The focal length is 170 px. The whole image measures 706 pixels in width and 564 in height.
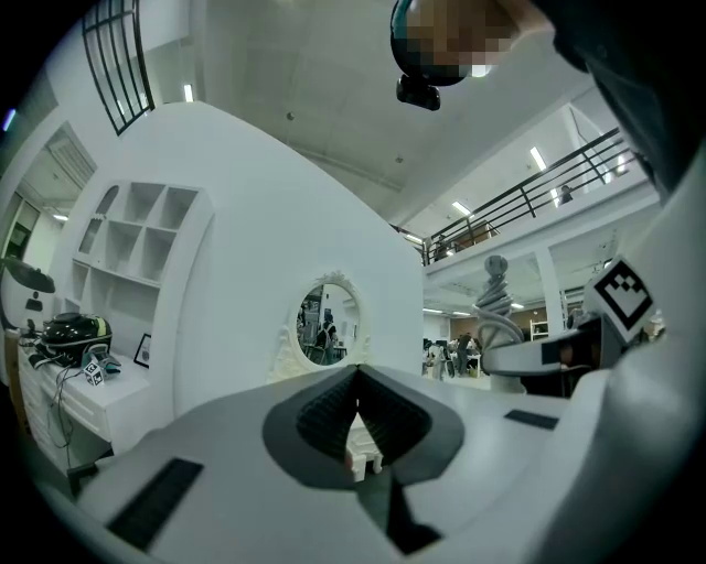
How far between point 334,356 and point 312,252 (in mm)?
757

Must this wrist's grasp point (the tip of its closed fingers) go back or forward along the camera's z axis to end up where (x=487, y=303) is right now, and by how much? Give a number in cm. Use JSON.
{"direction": "forward", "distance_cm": 5.6}

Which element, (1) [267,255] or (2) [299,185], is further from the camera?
(2) [299,185]

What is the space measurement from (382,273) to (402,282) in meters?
0.223

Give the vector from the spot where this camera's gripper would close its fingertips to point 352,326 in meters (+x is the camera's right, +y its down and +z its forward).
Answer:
(-0.017, 0.273, 1.080)

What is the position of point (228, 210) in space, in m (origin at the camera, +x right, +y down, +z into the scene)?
(-0.924, -0.529, 1.009)

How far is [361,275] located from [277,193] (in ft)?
3.181

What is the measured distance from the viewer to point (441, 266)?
3.322m

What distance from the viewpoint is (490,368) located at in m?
0.128

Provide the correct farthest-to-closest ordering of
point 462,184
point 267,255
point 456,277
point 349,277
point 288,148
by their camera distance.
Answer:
point 462,184 > point 456,277 > point 288,148 > point 349,277 > point 267,255

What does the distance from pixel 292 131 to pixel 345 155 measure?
164.7 centimetres

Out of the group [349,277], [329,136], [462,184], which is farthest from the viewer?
[462,184]

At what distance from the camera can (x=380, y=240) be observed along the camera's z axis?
1.501 metres

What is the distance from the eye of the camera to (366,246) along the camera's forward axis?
1.413 meters

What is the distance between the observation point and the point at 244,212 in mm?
1057

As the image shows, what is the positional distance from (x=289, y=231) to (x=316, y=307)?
595mm

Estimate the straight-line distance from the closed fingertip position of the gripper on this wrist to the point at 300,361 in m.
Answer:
0.992

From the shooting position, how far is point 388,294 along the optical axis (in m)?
1.378

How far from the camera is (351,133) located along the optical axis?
11.621ft

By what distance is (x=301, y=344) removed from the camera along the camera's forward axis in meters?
1.008

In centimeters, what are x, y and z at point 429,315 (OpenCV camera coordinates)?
(305.8, 135.4, 628.9)

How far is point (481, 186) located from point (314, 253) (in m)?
6.274

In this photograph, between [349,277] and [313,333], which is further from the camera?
[349,277]

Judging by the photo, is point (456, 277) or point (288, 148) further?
point (456, 277)

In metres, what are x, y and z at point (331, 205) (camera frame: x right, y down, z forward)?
(-0.194, -0.675, 1.376)

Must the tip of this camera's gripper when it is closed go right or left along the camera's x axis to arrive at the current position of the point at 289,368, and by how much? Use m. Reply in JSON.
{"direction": "left", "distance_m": 0.393}

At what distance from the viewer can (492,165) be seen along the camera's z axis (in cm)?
346.9
